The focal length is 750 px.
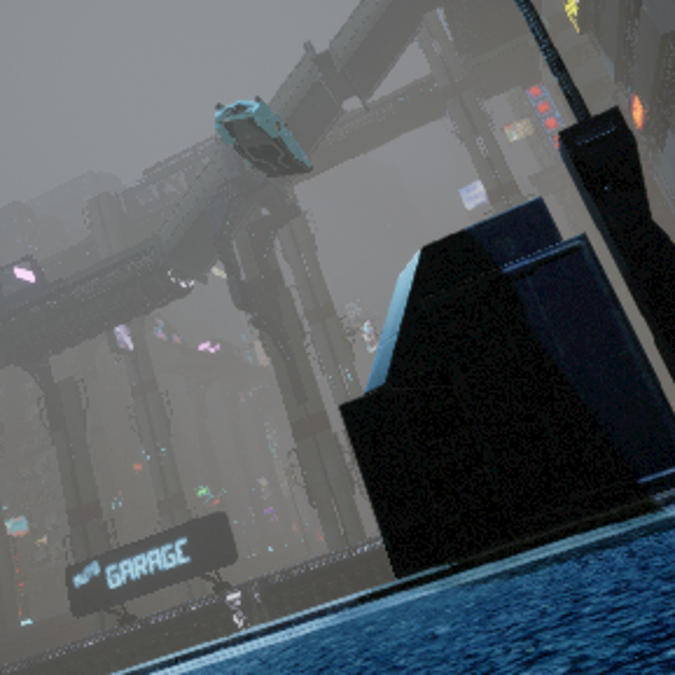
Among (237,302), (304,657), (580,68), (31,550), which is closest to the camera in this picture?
(304,657)

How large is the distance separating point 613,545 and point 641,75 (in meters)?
30.2

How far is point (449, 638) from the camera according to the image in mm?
2167

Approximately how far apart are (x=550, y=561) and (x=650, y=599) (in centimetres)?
138

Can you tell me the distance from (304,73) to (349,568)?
25.6 m

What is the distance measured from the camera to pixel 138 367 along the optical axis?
5925 cm

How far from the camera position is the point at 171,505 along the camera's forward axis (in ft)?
186

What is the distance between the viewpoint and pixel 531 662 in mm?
1579

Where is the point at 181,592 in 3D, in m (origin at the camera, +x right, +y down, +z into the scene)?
(-11.20, 17.67, 55.48)

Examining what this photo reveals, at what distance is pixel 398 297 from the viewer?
559cm

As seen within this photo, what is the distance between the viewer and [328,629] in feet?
11.4

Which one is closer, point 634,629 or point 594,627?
point 634,629

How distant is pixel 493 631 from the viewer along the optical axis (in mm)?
2041

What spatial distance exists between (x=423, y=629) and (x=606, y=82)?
5474 centimetres

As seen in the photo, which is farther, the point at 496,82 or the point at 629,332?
the point at 496,82

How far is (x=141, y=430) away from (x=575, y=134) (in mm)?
55078

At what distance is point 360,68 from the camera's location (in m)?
41.0

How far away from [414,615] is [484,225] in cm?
298

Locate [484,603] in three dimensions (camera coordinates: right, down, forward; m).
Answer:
(0.48, 0.85, 2.60)

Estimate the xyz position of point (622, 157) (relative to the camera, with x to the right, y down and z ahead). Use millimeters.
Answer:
(2518, -1626, 6528)

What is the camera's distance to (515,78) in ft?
193

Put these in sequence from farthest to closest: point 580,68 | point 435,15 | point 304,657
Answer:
point 435,15 > point 580,68 > point 304,657

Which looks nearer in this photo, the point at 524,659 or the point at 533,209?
the point at 524,659
